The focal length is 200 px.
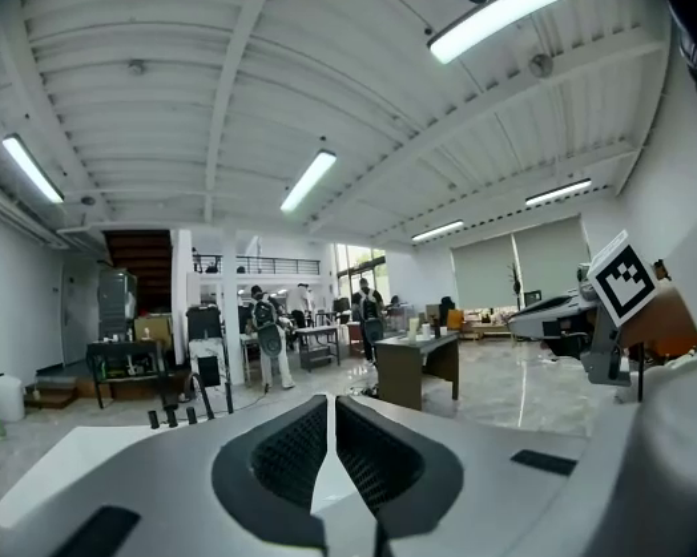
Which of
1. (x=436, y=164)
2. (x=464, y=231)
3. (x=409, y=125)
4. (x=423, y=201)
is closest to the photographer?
(x=409, y=125)

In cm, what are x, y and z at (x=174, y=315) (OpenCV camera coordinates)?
(-266.2, 52.6, 240.2)

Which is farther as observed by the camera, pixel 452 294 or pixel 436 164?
pixel 452 294

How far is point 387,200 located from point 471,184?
1.381 m

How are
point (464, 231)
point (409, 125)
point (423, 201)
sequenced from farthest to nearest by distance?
point (464, 231)
point (423, 201)
point (409, 125)

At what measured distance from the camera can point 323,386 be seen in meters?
2.497

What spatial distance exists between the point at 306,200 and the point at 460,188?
2.486 m

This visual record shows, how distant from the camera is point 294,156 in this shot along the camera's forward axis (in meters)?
2.053

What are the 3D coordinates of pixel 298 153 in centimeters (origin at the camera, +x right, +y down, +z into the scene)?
(-52.5, -140.6, 202.6)

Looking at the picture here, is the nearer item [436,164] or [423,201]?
[436,164]

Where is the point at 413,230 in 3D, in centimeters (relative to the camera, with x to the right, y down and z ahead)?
(148.9, -111.3, 455.4)

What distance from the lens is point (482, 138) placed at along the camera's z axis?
188.1cm

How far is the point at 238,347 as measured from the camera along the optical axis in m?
2.693

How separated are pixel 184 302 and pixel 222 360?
168.8 cm

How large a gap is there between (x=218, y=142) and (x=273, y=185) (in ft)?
3.532

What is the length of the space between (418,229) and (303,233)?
2.540 m

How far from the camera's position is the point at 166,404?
5.312ft

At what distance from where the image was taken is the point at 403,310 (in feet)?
18.465

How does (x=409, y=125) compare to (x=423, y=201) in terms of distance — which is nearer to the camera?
(x=409, y=125)

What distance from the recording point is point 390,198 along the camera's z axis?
3.292m

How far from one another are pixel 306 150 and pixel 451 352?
2638 millimetres

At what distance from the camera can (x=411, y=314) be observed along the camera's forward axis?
5572mm

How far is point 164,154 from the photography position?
1439 millimetres
